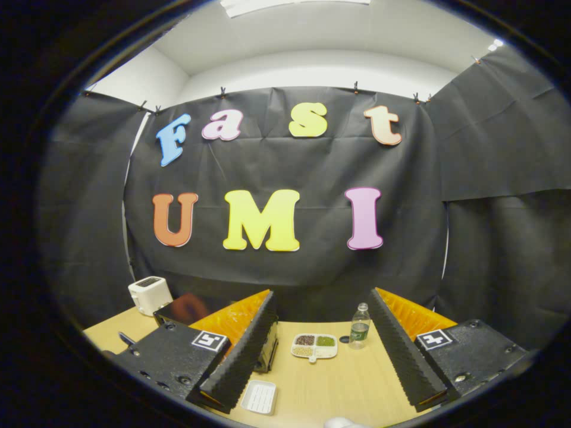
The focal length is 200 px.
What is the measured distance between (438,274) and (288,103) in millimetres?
1192

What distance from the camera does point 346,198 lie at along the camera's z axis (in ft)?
2.433

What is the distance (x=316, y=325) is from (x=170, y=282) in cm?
72.9

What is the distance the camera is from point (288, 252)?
753mm

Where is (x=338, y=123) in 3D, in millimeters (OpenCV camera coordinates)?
(227, -479, 770)

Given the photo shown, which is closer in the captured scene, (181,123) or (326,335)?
(326,335)

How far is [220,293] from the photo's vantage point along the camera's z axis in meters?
0.757

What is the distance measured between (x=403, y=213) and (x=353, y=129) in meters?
0.487

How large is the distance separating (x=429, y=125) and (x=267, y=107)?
2.776ft

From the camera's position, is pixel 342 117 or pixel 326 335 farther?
pixel 342 117

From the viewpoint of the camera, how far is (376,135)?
730 millimetres

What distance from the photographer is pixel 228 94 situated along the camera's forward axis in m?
0.840

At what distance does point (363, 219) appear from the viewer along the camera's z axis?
0.711 metres

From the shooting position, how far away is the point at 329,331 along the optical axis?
57.6 centimetres

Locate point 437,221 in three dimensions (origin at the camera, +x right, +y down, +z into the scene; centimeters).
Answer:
(66.9, 3.5, 64.9)

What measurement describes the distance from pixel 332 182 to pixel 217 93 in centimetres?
92.0

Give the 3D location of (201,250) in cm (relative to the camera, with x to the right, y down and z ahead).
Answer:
(-38.2, 18.1, 78.6)

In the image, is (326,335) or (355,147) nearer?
(326,335)

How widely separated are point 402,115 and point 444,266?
89.3cm

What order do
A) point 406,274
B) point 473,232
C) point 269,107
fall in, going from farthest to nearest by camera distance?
point 269,107 → point 406,274 → point 473,232

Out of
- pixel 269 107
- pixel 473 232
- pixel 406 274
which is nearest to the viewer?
pixel 473 232

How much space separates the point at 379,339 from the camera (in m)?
0.461

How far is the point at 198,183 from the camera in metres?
0.809
